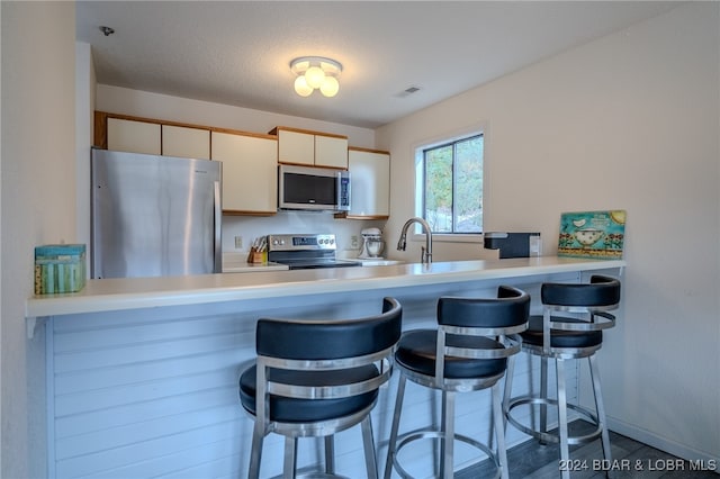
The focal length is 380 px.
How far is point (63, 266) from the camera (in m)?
0.969
